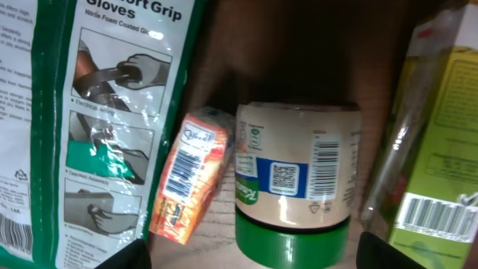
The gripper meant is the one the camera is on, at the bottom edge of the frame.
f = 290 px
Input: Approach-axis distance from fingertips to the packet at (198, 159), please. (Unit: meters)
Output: approximately 0.069 meters
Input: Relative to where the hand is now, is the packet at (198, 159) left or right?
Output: left
